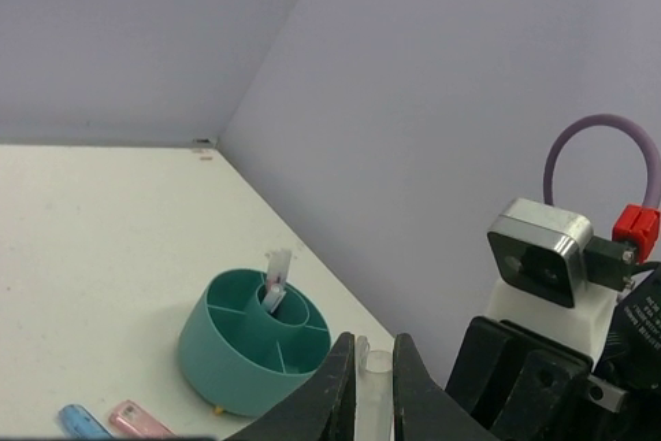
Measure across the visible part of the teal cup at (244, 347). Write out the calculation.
Physical size ≈ 14.4 cm
Opposite edges: (204, 396), (294, 288)
Apparent size = √((294 - 204)² + (396 - 288)²) = 141 px
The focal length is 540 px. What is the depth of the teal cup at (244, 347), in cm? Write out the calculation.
Depth = focal length × physical size / apparent size = 540 × 14.4 / 141 = 55.1 cm
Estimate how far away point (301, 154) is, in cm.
93.8
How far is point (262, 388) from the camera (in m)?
0.53
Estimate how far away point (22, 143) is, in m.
0.68
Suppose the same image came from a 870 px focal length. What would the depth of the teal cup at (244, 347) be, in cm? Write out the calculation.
Depth = focal length × physical size / apparent size = 870 × 14.4 / 141 = 88.9 cm
